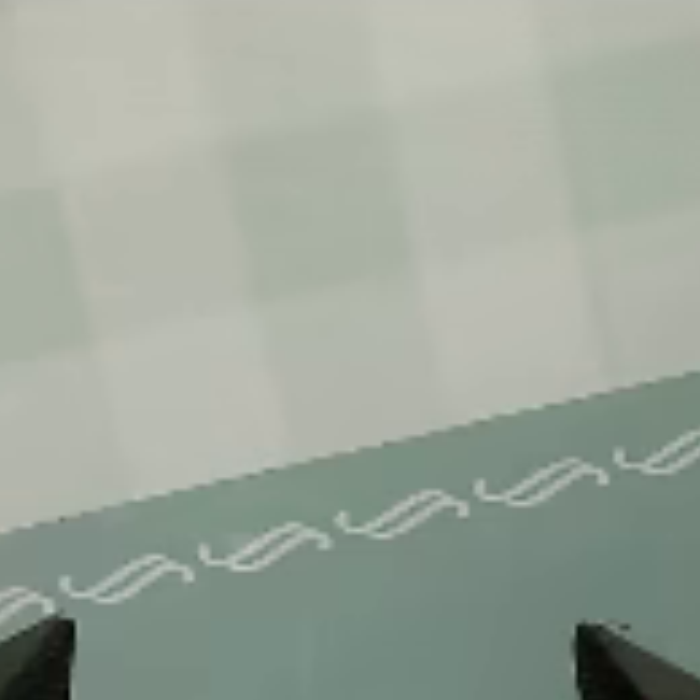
From where the picture was taken, point [401, 465] is about 0.311 metres away.
Relative to the camera, point [578, 94] sits at a depth of 0.309 metres.
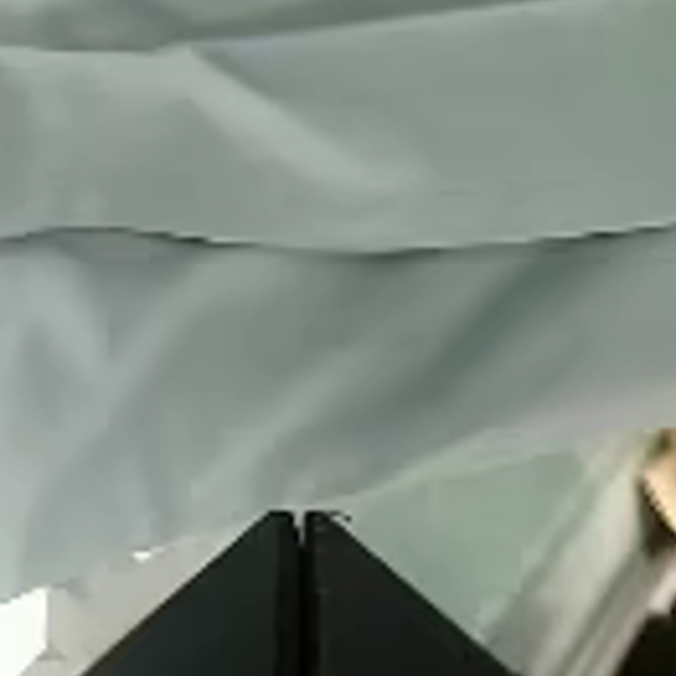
From where the picture was taken, point [255, 301] is about 0.356 metres away.
Relative to the camera, point [59, 79] sits at a depth of 0.321 metres.
